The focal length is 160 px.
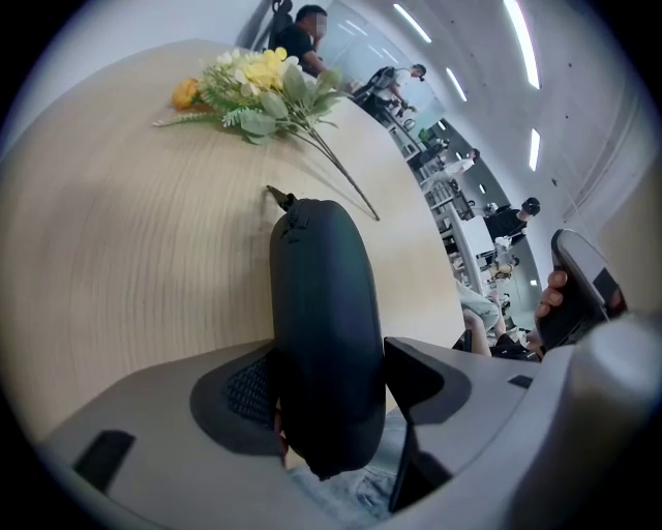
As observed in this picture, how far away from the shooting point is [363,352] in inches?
3.29

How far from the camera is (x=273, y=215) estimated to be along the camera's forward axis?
13.2 cm

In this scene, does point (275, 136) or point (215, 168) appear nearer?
point (215, 168)

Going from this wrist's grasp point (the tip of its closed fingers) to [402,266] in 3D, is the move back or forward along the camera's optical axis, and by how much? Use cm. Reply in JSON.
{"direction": "forward", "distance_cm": 13.0}

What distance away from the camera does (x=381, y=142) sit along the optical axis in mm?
461

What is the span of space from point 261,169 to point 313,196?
64 millimetres

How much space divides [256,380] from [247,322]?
0.127 ft

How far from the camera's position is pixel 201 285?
84mm

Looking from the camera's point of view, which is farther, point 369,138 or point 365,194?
point 369,138

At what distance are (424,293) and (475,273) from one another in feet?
3.960

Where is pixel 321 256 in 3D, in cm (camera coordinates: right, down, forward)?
(-0.7, -0.4, 9.2)

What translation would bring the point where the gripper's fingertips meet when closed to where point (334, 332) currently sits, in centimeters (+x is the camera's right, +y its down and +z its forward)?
(-0.7, -1.4, -2.8)

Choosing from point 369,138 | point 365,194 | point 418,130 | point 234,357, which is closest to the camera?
point 234,357

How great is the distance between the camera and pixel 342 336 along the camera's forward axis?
3.23 inches

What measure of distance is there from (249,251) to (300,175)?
112 millimetres

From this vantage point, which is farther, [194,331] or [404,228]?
[404,228]

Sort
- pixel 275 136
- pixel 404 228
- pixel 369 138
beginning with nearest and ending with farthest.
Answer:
pixel 275 136 → pixel 404 228 → pixel 369 138

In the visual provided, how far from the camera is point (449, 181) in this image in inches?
131.04

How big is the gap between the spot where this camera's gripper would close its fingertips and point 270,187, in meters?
0.143

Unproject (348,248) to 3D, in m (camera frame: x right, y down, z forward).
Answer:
(0.010, -0.008, 0.097)

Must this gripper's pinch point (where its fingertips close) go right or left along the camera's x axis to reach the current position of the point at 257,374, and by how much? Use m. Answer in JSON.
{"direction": "left", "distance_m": 0.049}

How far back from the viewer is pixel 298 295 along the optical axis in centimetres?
8.9

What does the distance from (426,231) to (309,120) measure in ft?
1.253

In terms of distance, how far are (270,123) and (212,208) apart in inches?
4.56

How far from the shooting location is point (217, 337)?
80mm

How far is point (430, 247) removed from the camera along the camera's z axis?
0.364 m

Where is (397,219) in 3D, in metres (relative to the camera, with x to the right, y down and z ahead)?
(0.128, -0.082, 0.287)
